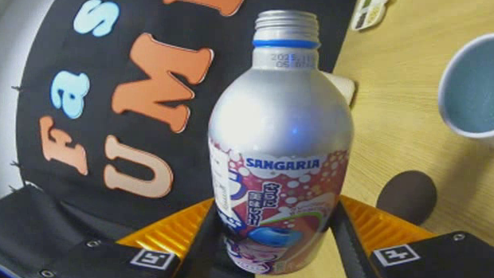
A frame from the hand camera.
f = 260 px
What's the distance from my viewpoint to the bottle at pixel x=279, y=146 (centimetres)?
The depth is 8.9 cm.
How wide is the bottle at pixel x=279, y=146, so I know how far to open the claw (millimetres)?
That'd be about 58 mm.
